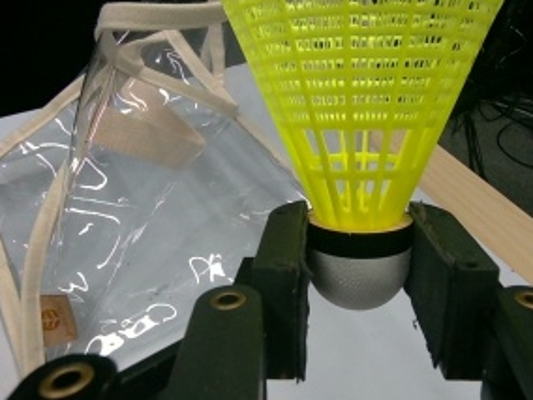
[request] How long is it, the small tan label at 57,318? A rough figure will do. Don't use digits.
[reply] twenty-nine millimetres
